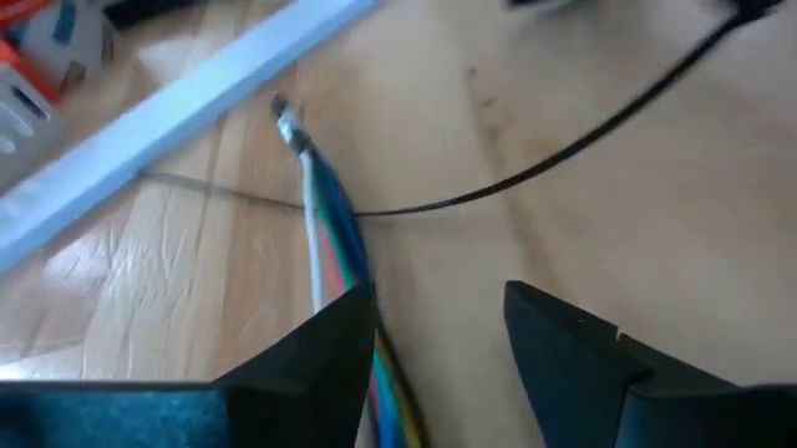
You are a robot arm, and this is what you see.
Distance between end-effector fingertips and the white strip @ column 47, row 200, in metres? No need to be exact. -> 0.22
